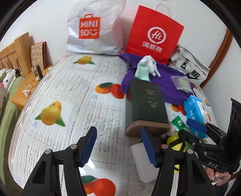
Of pixel (x=120, y=104) and the book located at (x=145, y=102), the more remote from the camera is pixel (x=120, y=104).
The actual distance between the white block located at (x=143, y=162) and the book located at (x=145, y=102) is close to 0.11 m.
The white block located at (x=143, y=162) sits 0.13 m from the camera.
The depth at pixel (x=99, y=48) is 0.31 m.
The depth at pixel (x=61, y=130) is 0.16 m.
The range offset of pixel (x=106, y=57) beyond pixel (x=130, y=110) is 0.18 m.
From the lens, pixel (x=138, y=36) is about 0.32 m away.
